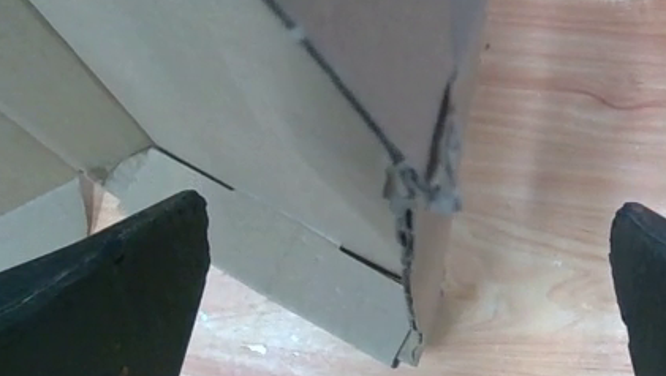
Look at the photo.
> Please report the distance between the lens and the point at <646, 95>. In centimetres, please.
23.8cm
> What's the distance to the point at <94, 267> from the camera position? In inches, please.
4.3in
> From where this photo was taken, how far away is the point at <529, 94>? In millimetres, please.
250mm
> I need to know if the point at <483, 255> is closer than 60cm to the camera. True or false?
true
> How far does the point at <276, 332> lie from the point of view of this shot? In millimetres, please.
278mm
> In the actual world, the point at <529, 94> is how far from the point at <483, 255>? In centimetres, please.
6.4cm
